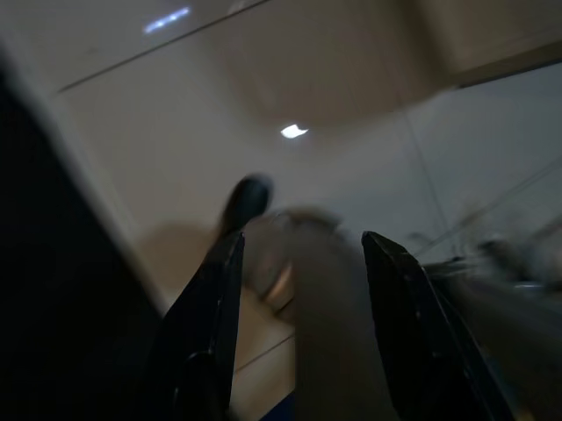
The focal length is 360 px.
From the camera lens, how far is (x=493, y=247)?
2.748 feet

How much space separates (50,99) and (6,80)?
60 millimetres

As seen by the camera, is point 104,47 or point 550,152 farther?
point 550,152

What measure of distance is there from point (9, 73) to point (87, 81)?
105 mm

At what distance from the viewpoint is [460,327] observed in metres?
0.073

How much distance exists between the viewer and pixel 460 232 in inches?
32.66

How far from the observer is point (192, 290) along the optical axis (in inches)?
3.13

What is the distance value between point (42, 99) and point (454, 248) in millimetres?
865

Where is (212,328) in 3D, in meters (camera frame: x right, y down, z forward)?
(-0.014, 0.024, 0.070)

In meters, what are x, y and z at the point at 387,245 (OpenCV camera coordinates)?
(0.028, 0.010, 0.099)

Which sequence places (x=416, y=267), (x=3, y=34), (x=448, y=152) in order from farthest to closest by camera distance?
(x=448, y=152), (x=3, y=34), (x=416, y=267)

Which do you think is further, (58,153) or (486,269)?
(486,269)

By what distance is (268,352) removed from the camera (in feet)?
2.375

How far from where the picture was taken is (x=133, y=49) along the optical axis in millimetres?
589

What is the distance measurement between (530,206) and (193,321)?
1029mm

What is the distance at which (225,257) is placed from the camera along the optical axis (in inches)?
3.55

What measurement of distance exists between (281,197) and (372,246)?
58.5cm

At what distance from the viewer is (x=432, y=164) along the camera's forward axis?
2.573 ft

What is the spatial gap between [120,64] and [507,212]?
2.945 feet

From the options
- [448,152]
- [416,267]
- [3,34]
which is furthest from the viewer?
[448,152]

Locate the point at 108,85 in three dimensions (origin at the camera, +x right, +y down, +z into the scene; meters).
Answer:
(-0.291, -0.201, 0.585)

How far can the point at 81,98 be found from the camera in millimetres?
574
